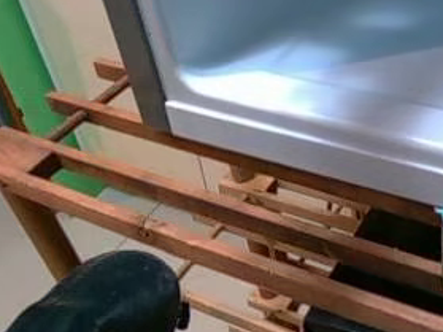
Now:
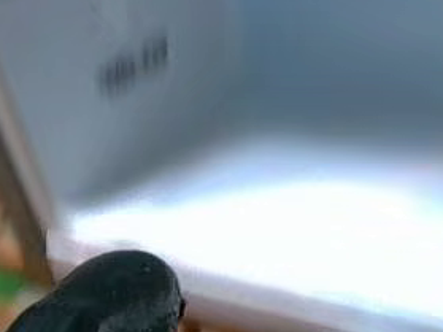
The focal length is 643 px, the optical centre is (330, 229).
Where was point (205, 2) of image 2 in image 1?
out of view
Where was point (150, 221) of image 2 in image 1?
[267, 87]
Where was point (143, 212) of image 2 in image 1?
[260, 78]
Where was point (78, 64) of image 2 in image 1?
out of view
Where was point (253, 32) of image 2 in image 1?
out of view
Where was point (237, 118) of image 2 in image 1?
out of view
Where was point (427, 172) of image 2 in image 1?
out of view
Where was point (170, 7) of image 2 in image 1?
out of view
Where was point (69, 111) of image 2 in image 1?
out of view
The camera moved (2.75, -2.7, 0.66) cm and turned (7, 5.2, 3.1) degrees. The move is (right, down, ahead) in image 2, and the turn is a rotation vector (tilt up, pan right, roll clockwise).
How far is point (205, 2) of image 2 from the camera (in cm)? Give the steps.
Same point in image 1: out of view, so can't triangulate
Depth by eye ≈ 40.6 cm
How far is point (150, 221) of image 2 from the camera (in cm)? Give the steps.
Same point in image 1: (267, 87)
Lens distortion: small
Corrected for the turn = (267, 87) rotated by (-7, -5.2, -3.1) degrees = (204, 171)
Parallax in x = 204 - 150 = 54 px
Pixels from centre = 204 - 330 = -126 px
Depth = (focal length · move right - pixels from centre · move ahead) / parallax = (643 · 2.75 - (-126) · 0.66) / 54 = (1768.25 - (-83.16)) / 54 = 1851.41 / 54 = 34.3 cm
